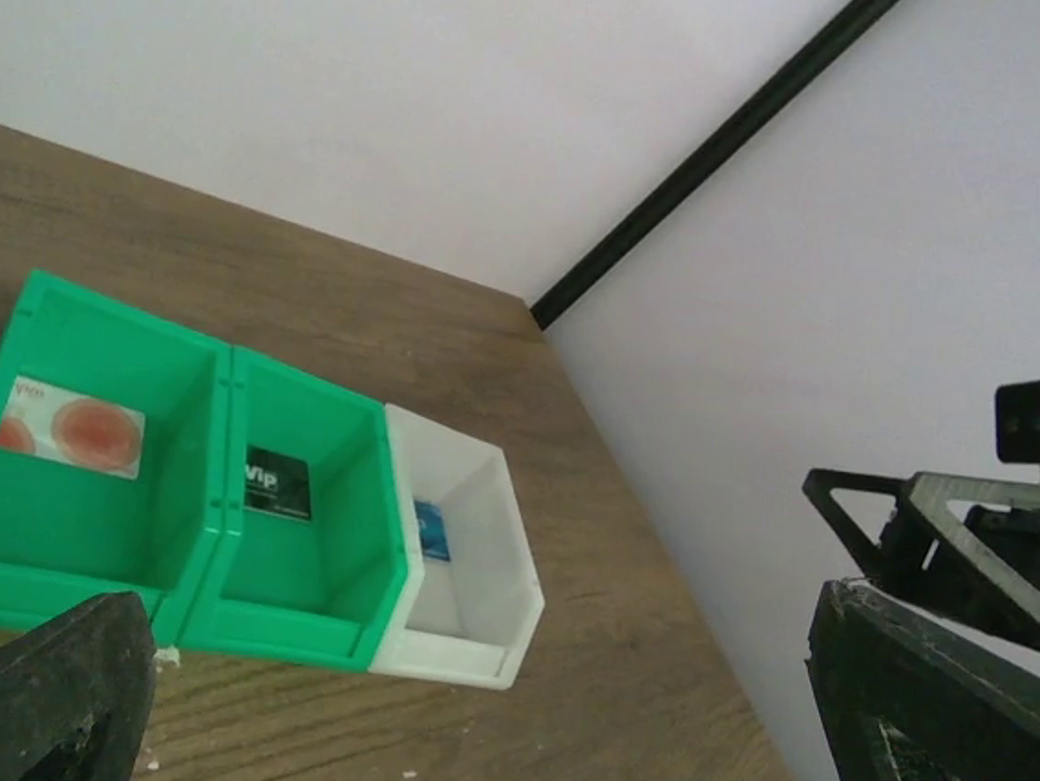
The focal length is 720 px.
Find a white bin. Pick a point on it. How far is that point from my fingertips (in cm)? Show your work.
Where the fingertips would meet: pixel (481, 633), depth ≈ 9.5 cm
White bin: pixel (466, 613), depth ≈ 54.7 cm
Forward = object depth − fingertip depth = 54.7 − 9.5 = 45.2 cm
Right of the fingertips ≈ -0.8 cm
Down from the fingertips ≈ 15.0 cm
Straight-line distance = √(forward² + right² + down²) = √(45.2² + (-0.8)² + 15.0²) = 47.6 cm
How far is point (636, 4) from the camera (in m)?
0.730
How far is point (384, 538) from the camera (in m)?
0.455
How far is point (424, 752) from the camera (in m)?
0.460
